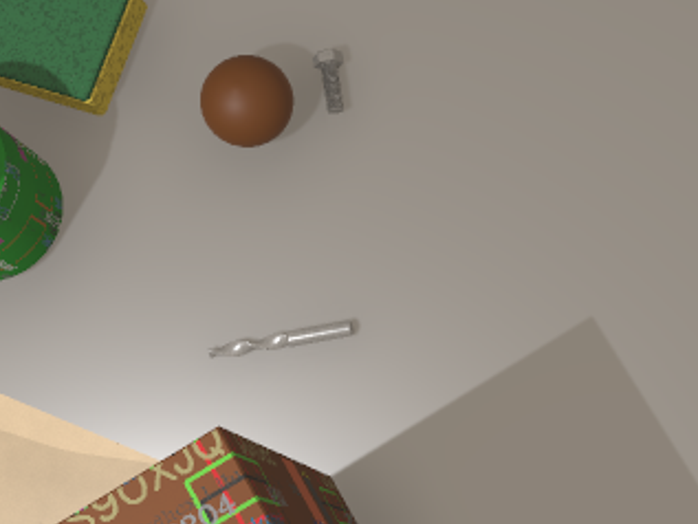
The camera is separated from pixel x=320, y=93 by 77.1 cm.
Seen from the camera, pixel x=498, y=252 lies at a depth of 74.1 cm.
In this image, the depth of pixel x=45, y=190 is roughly 75.1 cm.
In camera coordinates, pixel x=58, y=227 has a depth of 77.1 cm.
